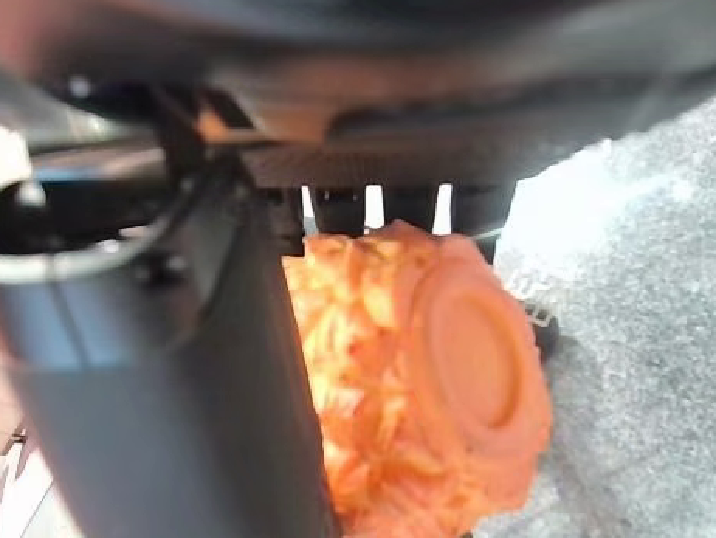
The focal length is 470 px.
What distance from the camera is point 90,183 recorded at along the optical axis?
57 mm

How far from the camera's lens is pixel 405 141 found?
64mm

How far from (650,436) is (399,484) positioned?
42.0 cm

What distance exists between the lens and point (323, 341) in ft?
0.332

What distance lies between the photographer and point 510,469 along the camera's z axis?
4.11 inches

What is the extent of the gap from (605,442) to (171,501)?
47.6 cm

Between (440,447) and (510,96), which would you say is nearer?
(510,96)

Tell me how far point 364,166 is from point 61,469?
6.0 centimetres

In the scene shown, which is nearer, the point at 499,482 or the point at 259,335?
the point at 259,335

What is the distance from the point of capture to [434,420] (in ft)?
0.315

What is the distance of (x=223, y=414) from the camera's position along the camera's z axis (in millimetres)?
61

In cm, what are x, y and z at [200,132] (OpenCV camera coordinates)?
(-1.9, -1.7, 6.0)

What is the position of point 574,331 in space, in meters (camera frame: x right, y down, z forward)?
(0.234, 0.067, 0.499)

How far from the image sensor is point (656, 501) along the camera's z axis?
38.7 centimetres

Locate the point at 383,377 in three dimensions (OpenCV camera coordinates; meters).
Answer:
(0.005, 0.023, 0.096)

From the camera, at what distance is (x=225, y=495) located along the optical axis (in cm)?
6.3

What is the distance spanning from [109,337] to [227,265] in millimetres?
16

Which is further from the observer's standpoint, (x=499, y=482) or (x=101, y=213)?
(x=499, y=482)

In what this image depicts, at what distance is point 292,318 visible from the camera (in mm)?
73

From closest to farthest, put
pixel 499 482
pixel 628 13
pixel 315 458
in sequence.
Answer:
pixel 628 13 < pixel 315 458 < pixel 499 482

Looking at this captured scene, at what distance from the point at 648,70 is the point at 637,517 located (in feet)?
1.539

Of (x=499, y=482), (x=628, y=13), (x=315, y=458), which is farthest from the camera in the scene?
(x=499, y=482)

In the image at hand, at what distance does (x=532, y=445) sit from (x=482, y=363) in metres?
0.024
